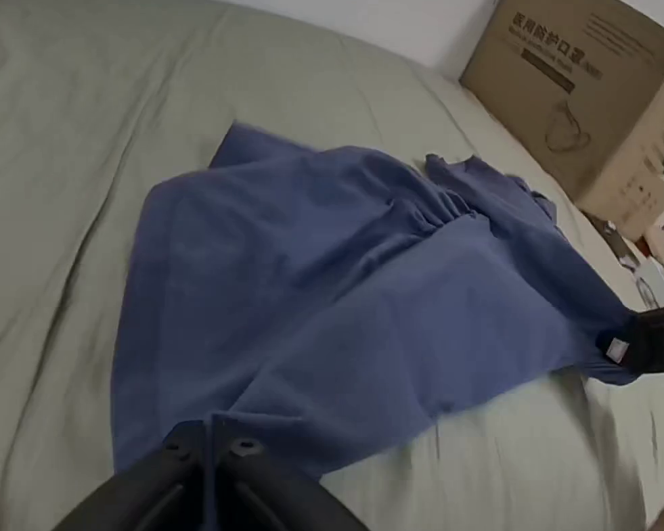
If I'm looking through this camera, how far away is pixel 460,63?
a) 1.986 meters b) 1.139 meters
b) 1.139 meters
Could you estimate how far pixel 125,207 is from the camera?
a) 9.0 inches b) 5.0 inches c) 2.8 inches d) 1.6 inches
a) 9.0 inches
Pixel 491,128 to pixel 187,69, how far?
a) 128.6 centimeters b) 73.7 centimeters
b) 73.7 centimeters
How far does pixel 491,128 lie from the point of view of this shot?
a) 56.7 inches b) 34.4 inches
b) 34.4 inches
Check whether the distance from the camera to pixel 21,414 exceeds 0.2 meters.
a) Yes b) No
b) No
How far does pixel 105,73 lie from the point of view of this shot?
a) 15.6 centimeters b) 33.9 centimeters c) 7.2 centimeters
b) 33.9 centimeters
